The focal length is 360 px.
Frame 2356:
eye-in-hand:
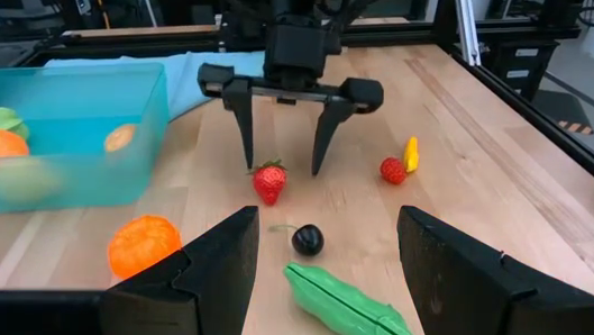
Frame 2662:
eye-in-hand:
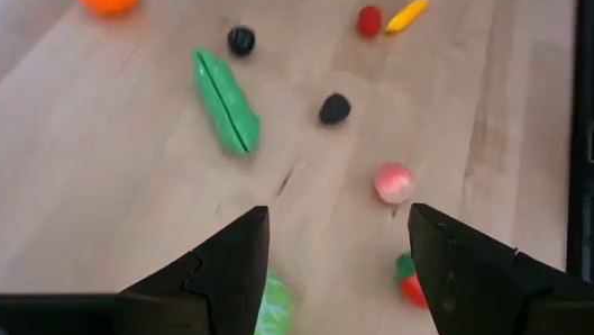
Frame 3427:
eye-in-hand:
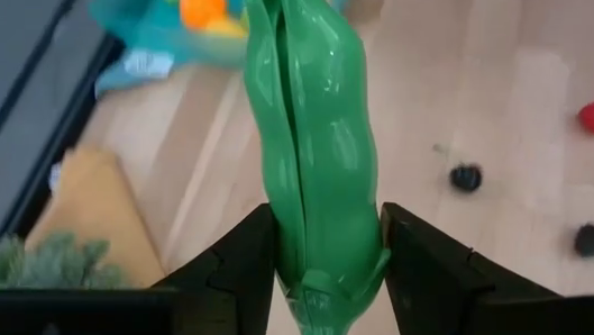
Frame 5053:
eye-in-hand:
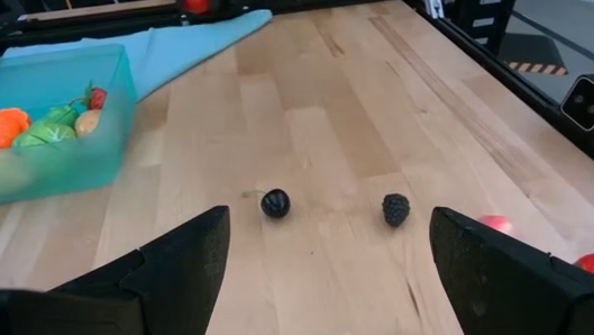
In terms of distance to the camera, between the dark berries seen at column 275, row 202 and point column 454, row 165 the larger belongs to point column 454, row 165.
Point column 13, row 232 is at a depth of 32.0 centimeters.
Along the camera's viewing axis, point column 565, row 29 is 227.1 centimeters out.
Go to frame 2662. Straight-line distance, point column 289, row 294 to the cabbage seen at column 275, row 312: 3.1 centimeters.
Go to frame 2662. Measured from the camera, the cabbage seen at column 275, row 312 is 20.6 centimeters away.
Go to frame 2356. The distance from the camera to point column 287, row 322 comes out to 25.1 centimeters.
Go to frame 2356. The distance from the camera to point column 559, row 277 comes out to 27.7 centimeters.
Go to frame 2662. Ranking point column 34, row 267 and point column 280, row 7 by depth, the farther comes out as point column 280, row 7.
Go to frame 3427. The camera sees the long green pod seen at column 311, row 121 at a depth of 7.9 centimeters.
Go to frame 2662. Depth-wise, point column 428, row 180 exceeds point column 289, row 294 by 5.7 centimeters.
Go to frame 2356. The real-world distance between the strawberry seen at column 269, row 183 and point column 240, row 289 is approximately 24.9 centimeters.
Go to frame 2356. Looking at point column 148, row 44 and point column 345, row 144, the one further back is point column 148, row 44.
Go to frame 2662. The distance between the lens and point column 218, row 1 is 33.6 centimeters.
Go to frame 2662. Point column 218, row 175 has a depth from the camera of 25.8 centimeters.
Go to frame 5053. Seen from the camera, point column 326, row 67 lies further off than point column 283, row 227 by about 19.4 centimeters.
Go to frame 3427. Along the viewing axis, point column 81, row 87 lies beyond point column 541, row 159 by 8.7 centimeters.
